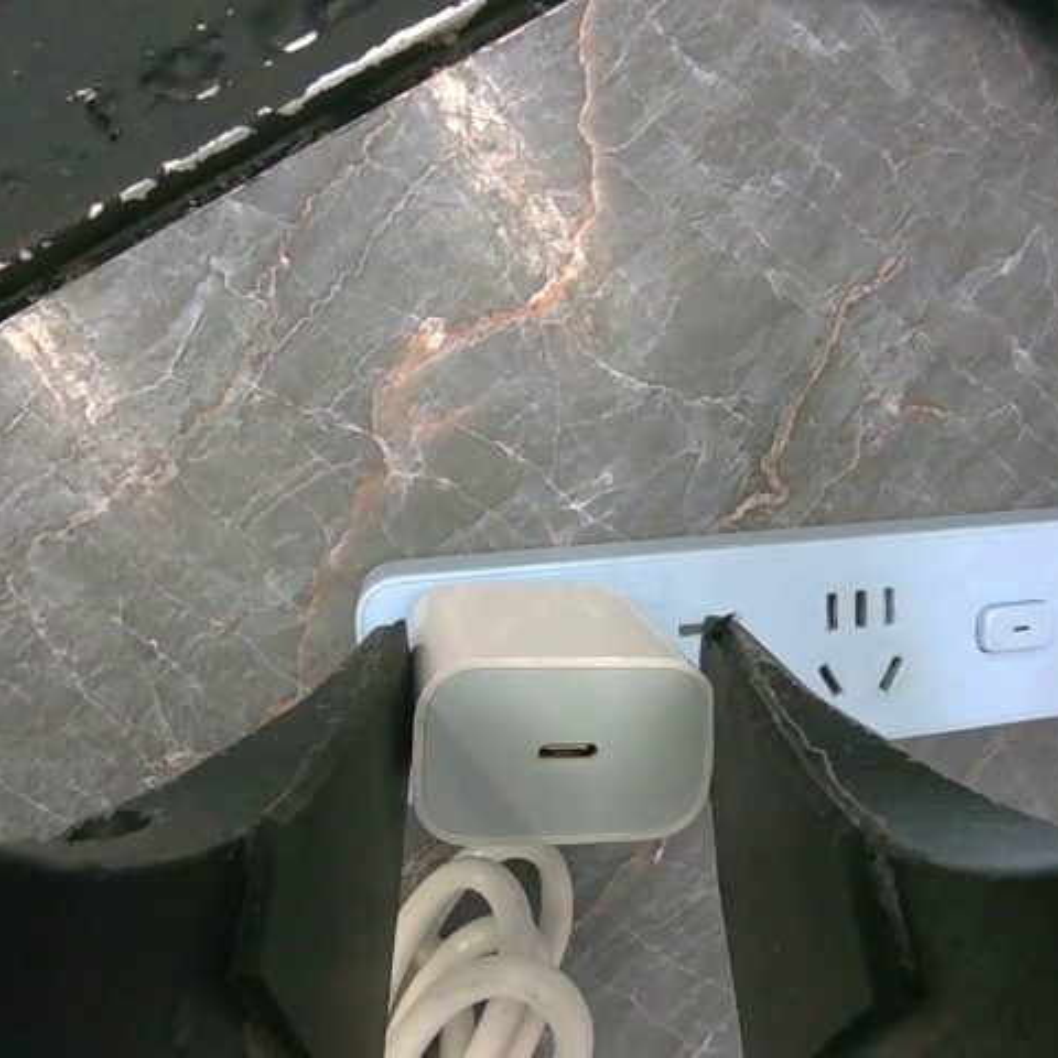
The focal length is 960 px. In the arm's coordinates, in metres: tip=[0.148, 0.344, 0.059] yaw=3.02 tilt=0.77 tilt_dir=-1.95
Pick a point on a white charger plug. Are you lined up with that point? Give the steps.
White charger plug: at (560, 704)
Going straight down, the gripper lands at: (562, 639)
Offset right in the image ~ -0.006 m
Offset up in the image ~ -0.002 m
Image right, in the arm's axes = (cos(yaw), sin(yaw)) = (cos(3.02), sin(3.02)) = (-0.993, 0.121)
Image up, in the arm's axes = (-sin(yaw), cos(yaw)) = (-0.121, -0.993)
Move = offset right * image right + offset up * image up = -0.006 * (-0.993, 0.121) + (-0.002) * (-0.121, -0.993) = (0.006, 0.001) m
Target = tip + move = (0.148, 0.344) + (0.006, 0.001) = (0.154, 0.345) m
Distance to move = sqrt(0.006**2 + 0.001**2) = 0.006 m
Lined up (within 0.02 m)? 0.006 < 0.02, so yes
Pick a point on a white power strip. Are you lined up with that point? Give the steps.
White power strip: at (957, 622)
Going straight down, the gripper lands at: (562, 639)
Offset right in the image ~ 0.091 m
Offset up in the image ~ -0.009 m
Image right, in the arm's axes = (cos(yaw), sin(yaw)) = (cos(3.02), sin(3.02)) = (-0.993, 0.121)
Image up, in the arm's axes = (-sin(yaw), cos(yaw)) = (-0.121, -0.993)
Move = offset right * image right + offset up * image up = 0.091 * (-0.993, 0.121) + (-0.009) * (-0.121, -0.993) = (-0.089, 0.020) m
Target = tip + move = (0.148, 0.344) + (-0.089, 0.020) = (0.059, 0.364) m
Distance to move = sqrt((-0.089)**2 + 0.020**2) = 0.091 m
Lined up (within 0.02 m)? 0.091 >= 0.02, so no
